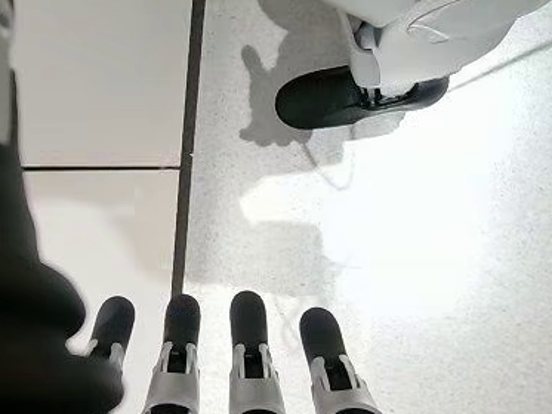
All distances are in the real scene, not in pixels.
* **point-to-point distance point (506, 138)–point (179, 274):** 42.0 centimetres
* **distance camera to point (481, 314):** 61.1 centimetres
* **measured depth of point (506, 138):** 58.8 centimetres
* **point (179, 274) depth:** 61.1 centimetres
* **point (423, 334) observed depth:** 62.2 centimetres
